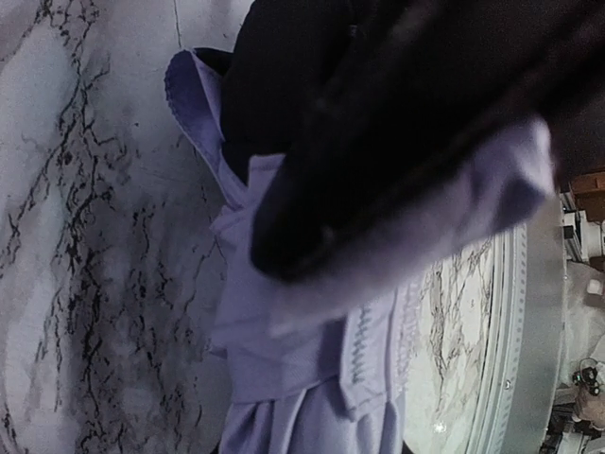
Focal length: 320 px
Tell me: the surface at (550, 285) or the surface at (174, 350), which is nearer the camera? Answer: surface at (174, 350)
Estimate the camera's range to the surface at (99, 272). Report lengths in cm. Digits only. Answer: 7.6
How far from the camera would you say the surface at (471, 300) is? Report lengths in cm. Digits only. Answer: 20.3
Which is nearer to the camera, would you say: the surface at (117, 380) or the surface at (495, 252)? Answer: surface at (117, 380)
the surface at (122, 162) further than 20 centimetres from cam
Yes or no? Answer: No.
